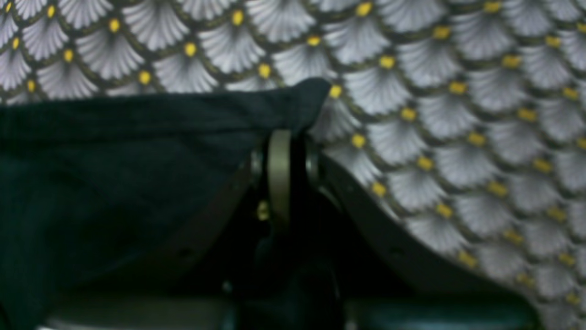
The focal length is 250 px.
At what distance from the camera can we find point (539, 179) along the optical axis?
0.129 meters

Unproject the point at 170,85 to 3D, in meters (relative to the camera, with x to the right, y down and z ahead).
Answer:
(-0.061, -0.040, 0.125)

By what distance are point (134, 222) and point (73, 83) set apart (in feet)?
0.252

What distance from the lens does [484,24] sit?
0.392ft

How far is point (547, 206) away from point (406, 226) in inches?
2.95

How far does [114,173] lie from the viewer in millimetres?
123

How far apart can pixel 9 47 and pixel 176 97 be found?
9.2 cm

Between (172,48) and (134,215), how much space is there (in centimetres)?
8.5

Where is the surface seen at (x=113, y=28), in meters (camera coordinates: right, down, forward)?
(-0.089, -0.067, 0.123)

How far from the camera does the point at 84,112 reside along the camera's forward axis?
0.122 m

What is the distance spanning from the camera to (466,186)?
131mm

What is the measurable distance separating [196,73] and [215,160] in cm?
4.4

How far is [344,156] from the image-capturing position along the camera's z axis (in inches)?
5.05

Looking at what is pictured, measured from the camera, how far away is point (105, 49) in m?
0.124

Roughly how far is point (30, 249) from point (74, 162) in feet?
0.169

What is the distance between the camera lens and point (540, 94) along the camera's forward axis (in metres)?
0.123

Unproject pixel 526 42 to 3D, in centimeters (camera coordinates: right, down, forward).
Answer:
(11.4, -6.0, 12.0)

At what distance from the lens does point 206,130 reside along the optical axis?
12.0cm
